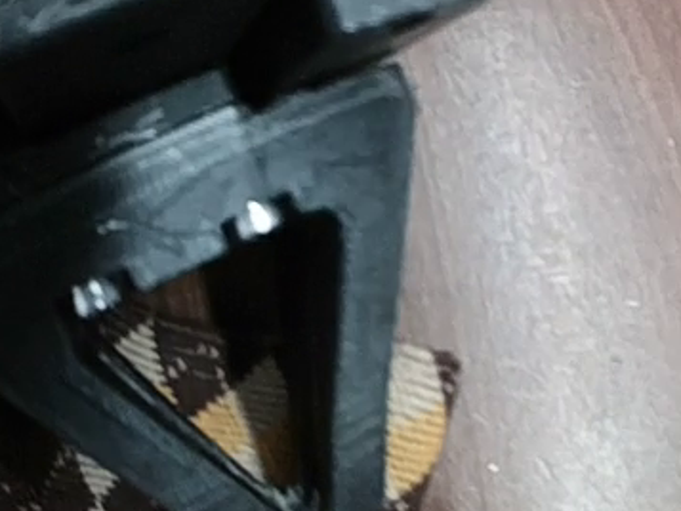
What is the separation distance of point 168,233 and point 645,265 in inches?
4.54

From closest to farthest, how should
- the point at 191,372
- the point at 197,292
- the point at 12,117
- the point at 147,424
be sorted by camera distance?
the point at 12,117 → the point at 147,424 → the point at 191,372 → the point at 197,292

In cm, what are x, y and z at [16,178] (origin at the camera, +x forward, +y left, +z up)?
(6.1, 3.4, 0.9)

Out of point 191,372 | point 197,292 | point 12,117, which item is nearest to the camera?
point 12,117

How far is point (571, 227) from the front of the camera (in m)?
0.141

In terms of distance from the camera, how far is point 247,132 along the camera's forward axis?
7.1cm

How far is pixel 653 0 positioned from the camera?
15.2 centimetres

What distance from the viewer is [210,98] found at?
0.069m

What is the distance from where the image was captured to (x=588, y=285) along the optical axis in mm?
139

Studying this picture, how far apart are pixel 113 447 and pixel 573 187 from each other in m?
0.114

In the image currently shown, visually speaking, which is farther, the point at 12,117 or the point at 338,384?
the point at 338,384

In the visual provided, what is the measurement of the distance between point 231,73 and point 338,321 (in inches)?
1.39

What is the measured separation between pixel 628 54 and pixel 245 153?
4.77 inches

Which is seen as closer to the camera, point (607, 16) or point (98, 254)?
point (98, 254)

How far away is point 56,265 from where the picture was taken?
0.064 meters

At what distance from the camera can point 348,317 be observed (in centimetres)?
8.5

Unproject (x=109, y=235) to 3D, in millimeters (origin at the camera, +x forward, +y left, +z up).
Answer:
(66, 25, 2)

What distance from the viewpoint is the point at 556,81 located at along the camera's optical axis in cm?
14.7

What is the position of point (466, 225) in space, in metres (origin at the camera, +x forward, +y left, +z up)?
(0.141, -0.028, 0.007)

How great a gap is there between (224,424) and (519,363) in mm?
67

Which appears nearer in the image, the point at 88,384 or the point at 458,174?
the point at 88,384

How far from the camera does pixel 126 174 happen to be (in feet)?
0.216

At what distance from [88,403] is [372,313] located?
0.127 ft
